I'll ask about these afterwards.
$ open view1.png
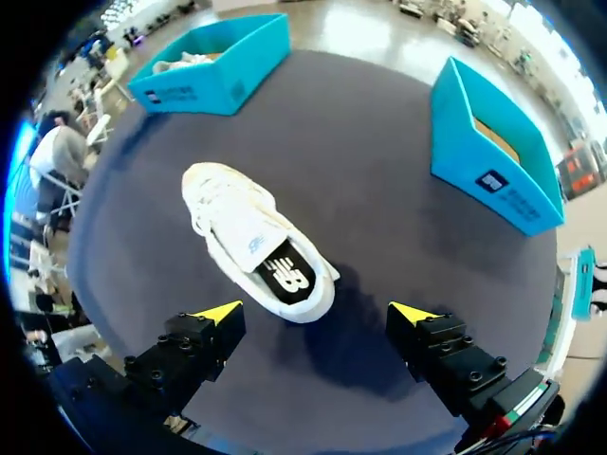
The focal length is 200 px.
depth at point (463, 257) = 11.4 inches
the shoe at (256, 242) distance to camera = 7.9 inches
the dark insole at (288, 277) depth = 9.5 inches
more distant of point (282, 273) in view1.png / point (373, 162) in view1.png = point (373, 162) in view1.png
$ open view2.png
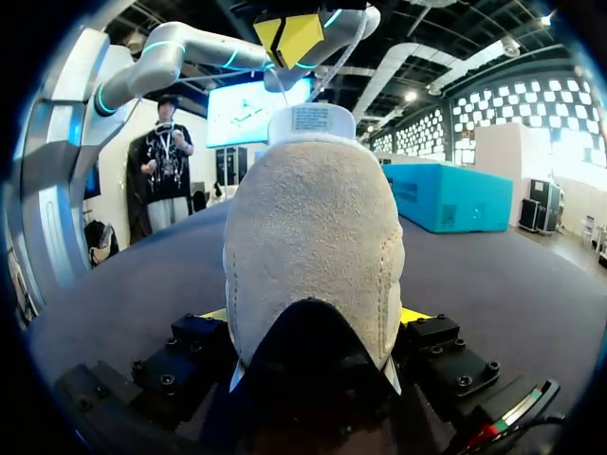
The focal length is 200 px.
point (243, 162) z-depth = 176.1 inches
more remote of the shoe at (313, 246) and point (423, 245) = point (423, 245)
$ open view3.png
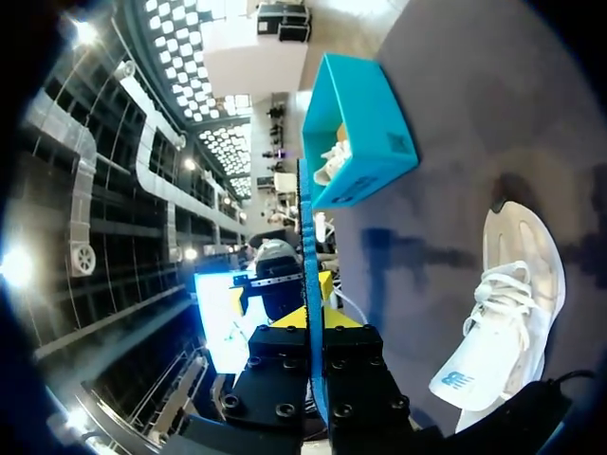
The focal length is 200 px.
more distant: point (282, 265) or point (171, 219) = point (171, 219)
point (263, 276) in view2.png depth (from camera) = 2.6 inches
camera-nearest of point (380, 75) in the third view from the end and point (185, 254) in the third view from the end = point (185, 254) in the third view from the end
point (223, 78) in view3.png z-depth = 153.8 inches
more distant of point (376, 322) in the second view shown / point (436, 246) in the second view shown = point (436, 246) in the second view shown
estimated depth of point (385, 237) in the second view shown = 2.8 inches
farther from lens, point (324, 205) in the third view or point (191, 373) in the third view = point (191, 373) in the third view
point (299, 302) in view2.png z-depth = 2.4 inches
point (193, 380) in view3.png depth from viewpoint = 179.0 inches
